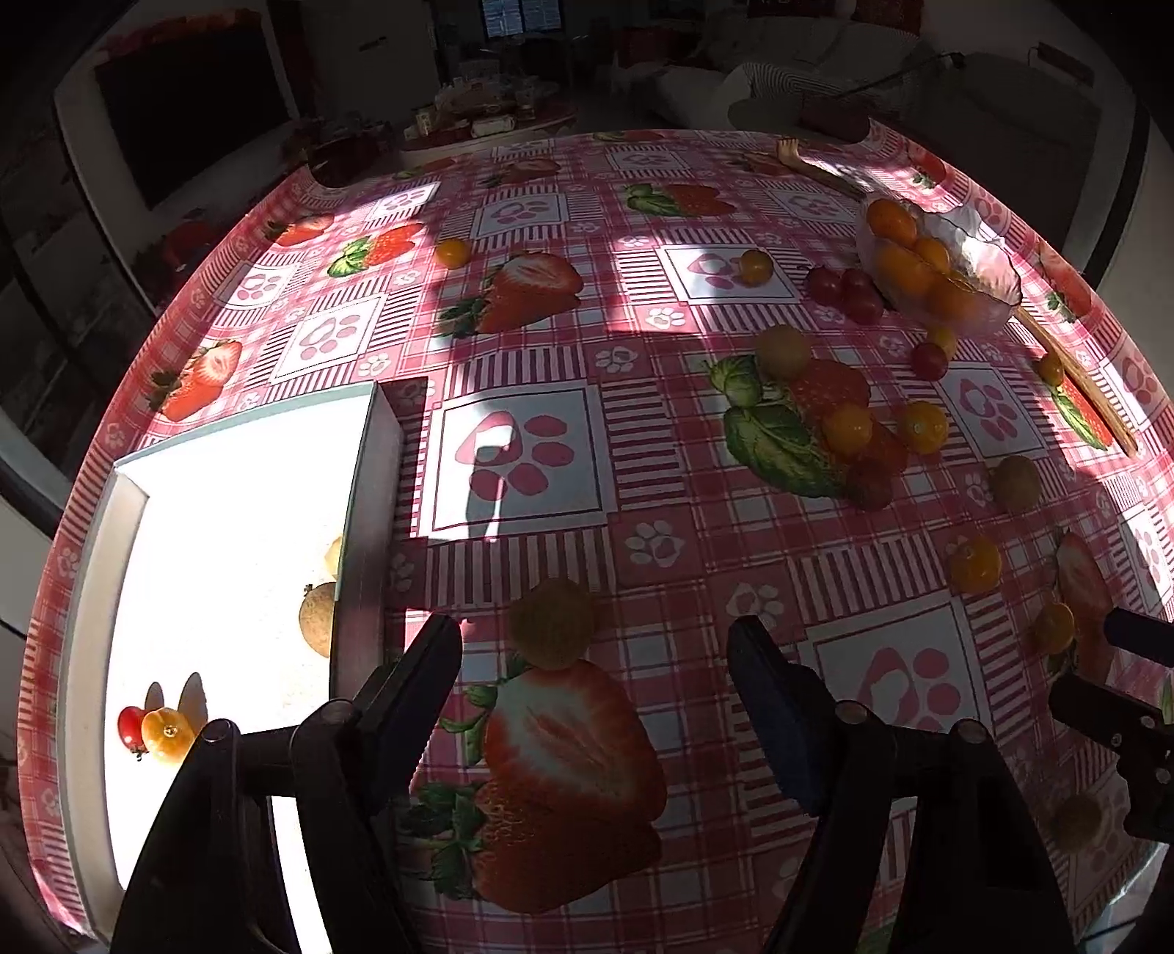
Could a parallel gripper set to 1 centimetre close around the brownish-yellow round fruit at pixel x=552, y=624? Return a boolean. false
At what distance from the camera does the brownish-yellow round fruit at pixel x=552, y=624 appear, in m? 0.124 metres
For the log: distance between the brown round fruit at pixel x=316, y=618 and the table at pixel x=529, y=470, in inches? 3.7 inches
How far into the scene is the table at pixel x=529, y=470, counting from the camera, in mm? 173 millimetres
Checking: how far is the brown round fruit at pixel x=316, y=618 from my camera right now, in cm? 12.0 centimetres
